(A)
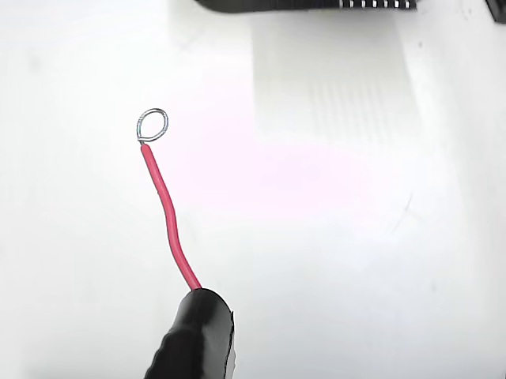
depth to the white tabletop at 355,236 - 10.4 in
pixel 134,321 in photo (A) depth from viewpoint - 9.9 in
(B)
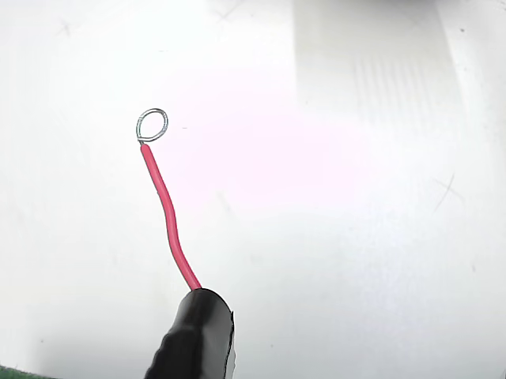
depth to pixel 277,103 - 11.2 in
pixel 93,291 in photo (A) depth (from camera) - 10.2 in
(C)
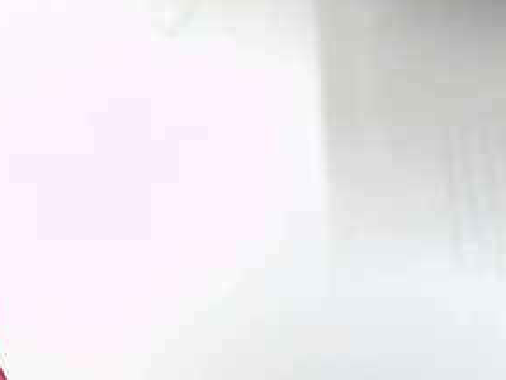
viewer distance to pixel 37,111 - 13.1 in
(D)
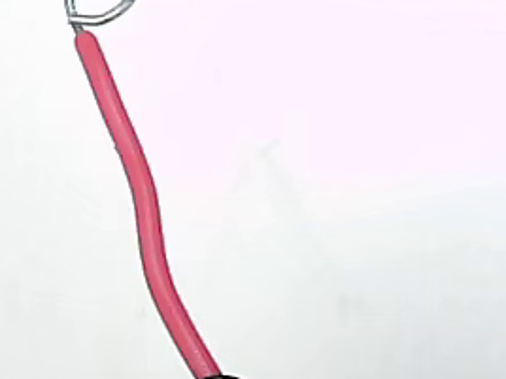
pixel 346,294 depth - 9.9 in
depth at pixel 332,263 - 10.0 in
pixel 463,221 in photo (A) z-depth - 10.4 in
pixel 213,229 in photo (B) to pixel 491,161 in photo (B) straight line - 5.7 in
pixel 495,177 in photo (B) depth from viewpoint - 10.2 in
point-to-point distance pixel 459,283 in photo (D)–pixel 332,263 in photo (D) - 1.0 in
